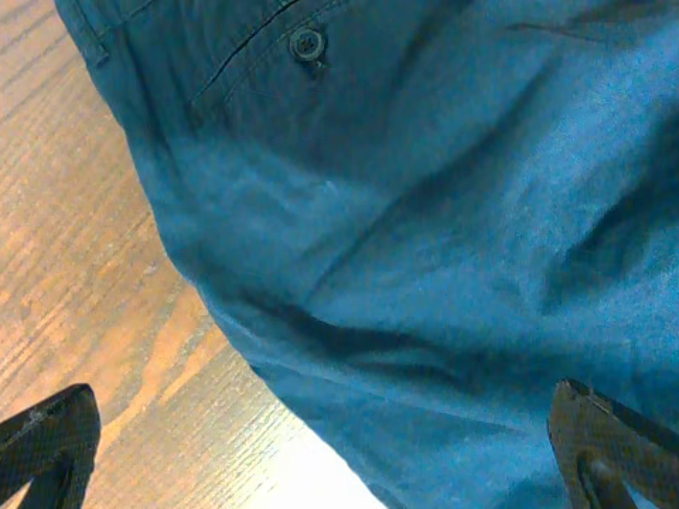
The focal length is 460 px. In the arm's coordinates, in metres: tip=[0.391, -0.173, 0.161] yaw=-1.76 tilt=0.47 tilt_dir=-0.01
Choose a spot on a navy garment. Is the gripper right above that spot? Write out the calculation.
Navy garment: at (457, 177)
Spot straight below the gripper: (344, 336)
Gap right in the image ≈ 0.046 m
Gap up in the image ≈ 0.068 m
Image right, in the arm's axes = (cos(yaw), sin(yaw)) = (cos(-1.76), sin(-1.76)) = (-0.188, -0.982)
Image up, in the arm's axes = (-sin(yaw), cos(yaw)) = (0.982, -0.188)
Move = gap right × image right + gap up × image up = 0.046 × (-0.188, -0.982) + 0.068 × (0.982, -0.188) = (0.058, -0.058) m
New position = tip + move = (0.391, -0.173) + (0.058, -0.058) = (0.449, -0.231) m
Distance to move = √(0.058² + (-0.058)²) = 0.082 m
Lined up (within 0.02 m)? 0.082 ≥ 0.02, so no
